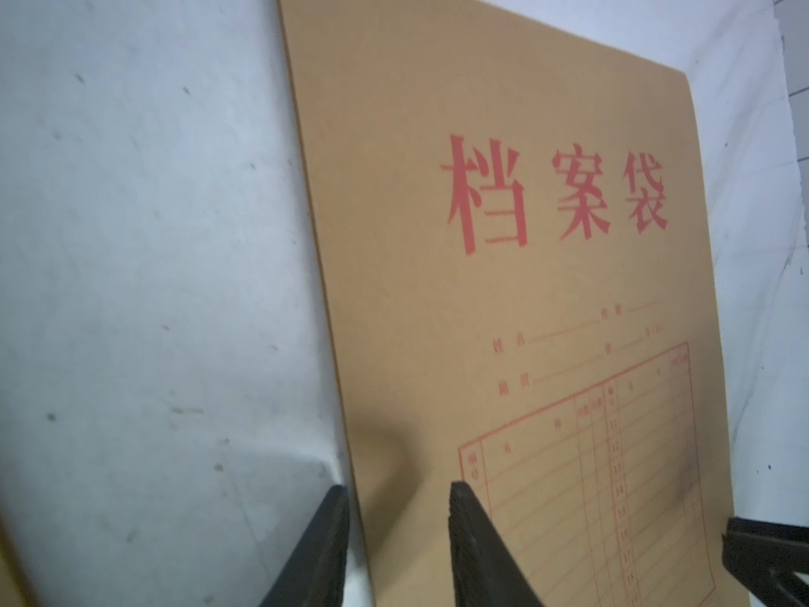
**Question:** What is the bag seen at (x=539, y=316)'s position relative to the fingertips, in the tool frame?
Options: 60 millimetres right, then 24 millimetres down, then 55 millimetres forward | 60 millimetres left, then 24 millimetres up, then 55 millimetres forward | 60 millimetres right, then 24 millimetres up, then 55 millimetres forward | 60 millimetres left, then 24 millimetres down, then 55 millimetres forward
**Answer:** 60 millimetres right, then 24 millimetres up, then 55 millimetres forward

